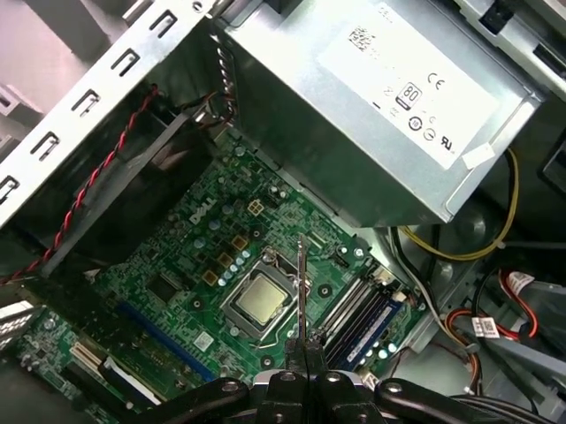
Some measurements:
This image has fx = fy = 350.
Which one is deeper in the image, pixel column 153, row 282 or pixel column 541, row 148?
pixel column 153, row 282
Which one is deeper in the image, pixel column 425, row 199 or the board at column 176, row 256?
the board at column 176, row 256
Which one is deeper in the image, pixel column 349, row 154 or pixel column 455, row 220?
pixel column 455, row 220
